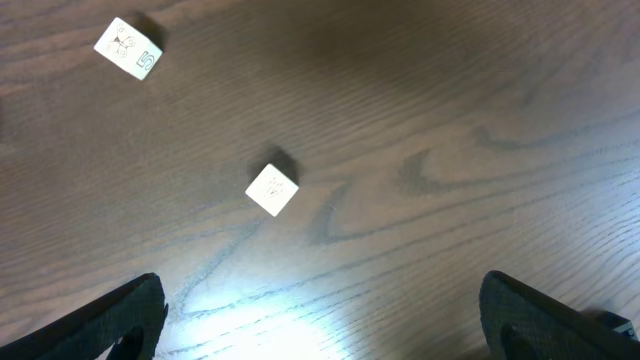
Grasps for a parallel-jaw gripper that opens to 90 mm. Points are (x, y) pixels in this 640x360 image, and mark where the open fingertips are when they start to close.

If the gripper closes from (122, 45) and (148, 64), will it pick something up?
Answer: No

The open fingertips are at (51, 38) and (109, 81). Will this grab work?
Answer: No

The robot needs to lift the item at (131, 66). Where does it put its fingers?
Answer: [[108, 86], [163, 24]]

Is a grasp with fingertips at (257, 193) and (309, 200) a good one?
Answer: No

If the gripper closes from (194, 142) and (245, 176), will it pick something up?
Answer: No

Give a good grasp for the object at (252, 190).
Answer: [[250, 169], [297, 208]]

